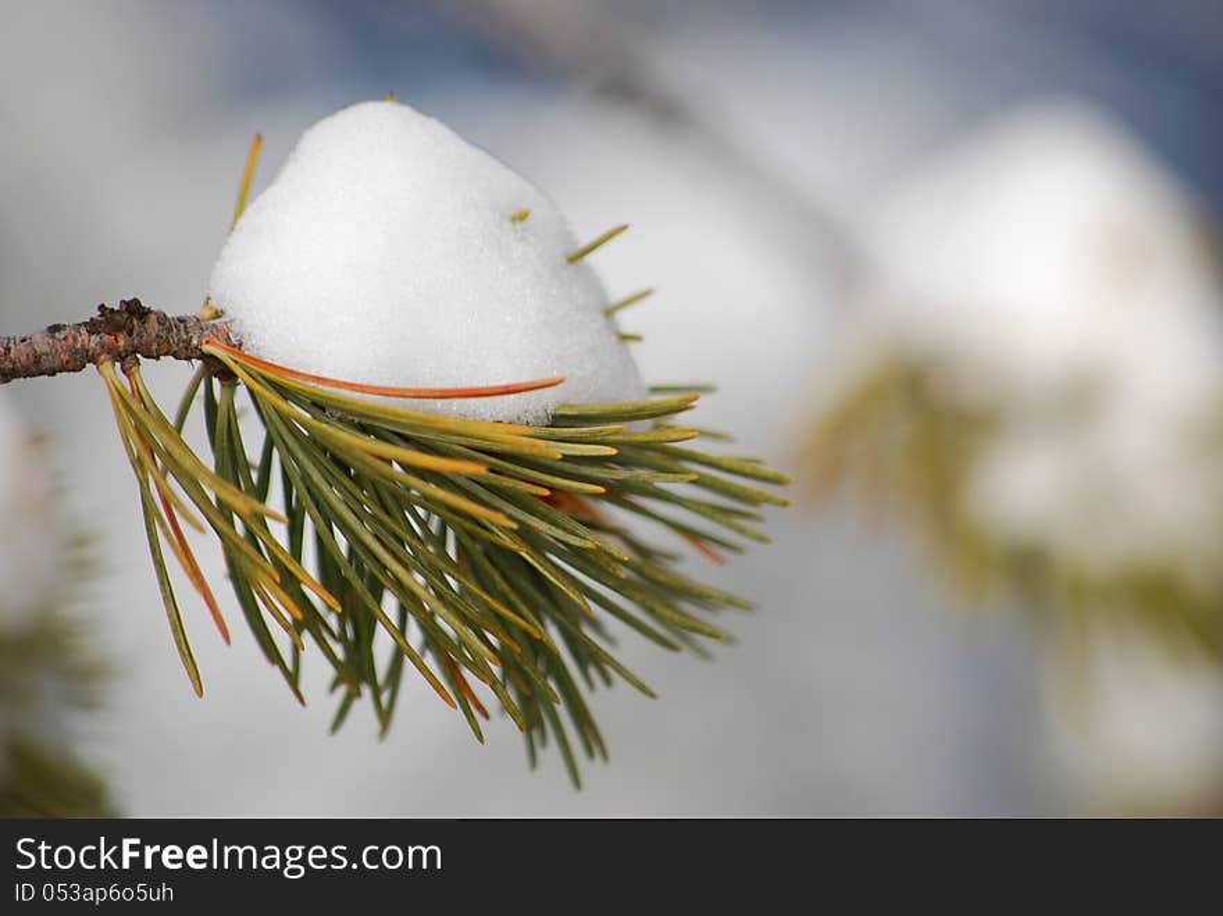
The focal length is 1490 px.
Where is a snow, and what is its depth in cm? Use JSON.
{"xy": [419, 273], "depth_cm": 16.4}
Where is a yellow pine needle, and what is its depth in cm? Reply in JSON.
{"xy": [248, 178], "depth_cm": 17.9}
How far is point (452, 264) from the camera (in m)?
0.166
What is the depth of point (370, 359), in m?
0.161
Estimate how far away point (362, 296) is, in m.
0.161
